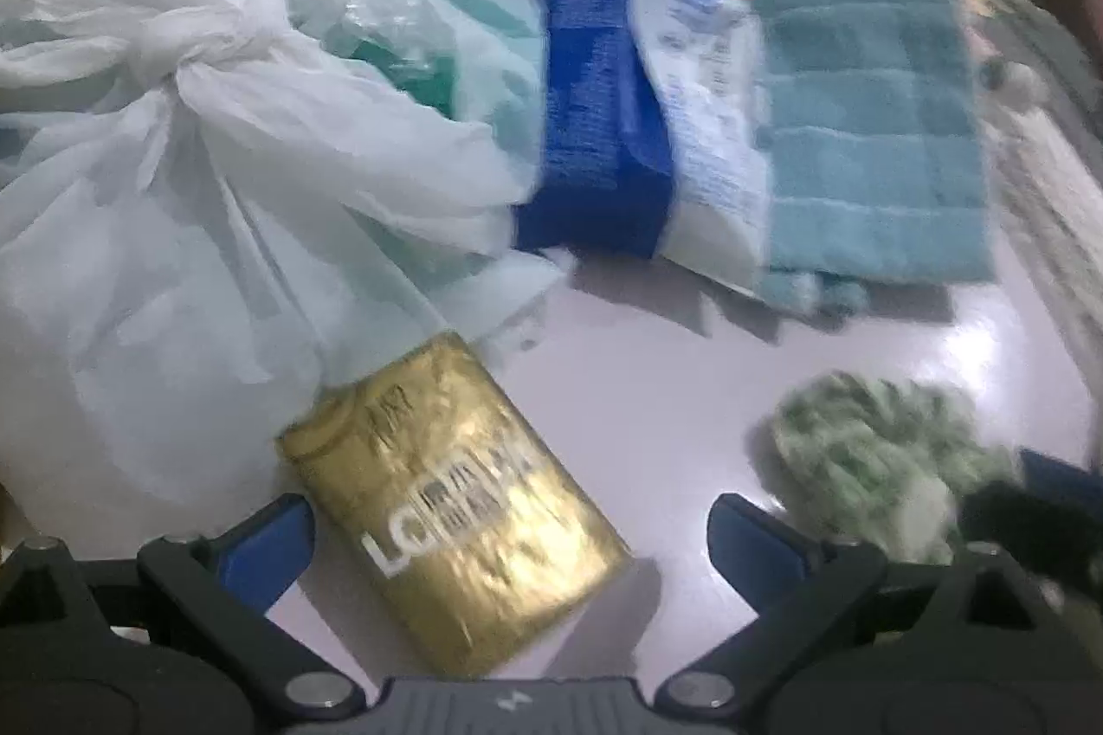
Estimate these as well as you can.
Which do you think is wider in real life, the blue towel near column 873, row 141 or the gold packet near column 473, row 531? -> the blue towel
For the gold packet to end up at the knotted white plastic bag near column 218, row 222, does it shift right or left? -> left
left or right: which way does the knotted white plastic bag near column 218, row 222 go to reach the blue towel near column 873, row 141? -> right
